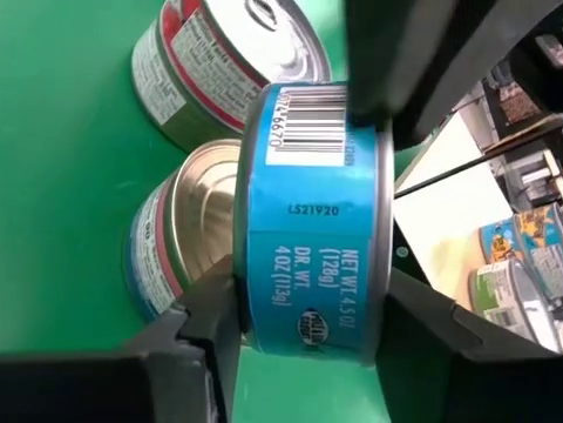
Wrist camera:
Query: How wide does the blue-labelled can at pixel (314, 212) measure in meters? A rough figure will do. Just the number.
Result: 0.03
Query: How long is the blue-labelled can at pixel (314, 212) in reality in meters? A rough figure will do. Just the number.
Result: 0.07
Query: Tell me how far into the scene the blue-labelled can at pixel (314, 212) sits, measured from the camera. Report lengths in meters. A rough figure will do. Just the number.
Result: 0.08
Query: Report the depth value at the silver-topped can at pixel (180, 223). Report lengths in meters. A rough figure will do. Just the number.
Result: 0.12
